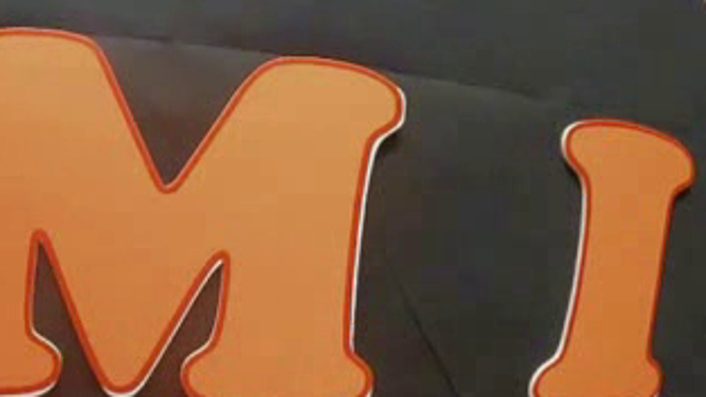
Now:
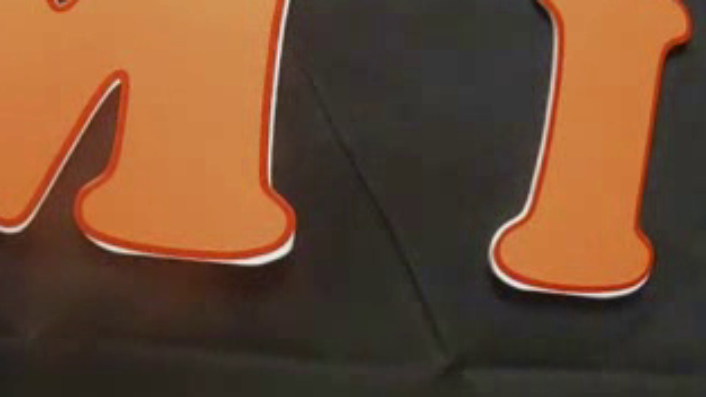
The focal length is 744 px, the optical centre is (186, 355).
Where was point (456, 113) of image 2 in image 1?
[502, 272]
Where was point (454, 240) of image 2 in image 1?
[499, 379]
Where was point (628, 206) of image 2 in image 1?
[642, 337]
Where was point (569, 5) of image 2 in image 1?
[596, 166]
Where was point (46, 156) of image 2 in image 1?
[155, 330]
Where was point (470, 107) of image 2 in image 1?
[513, 265]
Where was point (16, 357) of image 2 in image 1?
out of view
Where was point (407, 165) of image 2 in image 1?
[462, 322]
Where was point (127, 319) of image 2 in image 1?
out of view
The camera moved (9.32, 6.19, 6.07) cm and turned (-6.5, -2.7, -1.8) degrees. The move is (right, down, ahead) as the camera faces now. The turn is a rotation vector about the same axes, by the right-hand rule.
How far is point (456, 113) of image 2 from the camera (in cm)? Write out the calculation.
In image 1: (502, 272)
Lens distortion: too large to triangulate
Depth by eye ≈ 46.5 cm
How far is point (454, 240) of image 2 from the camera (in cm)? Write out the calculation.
In image 1: (499, 379)
Lens distortion: too large to triangulate
Depth by eye ≈ 49.1 cm
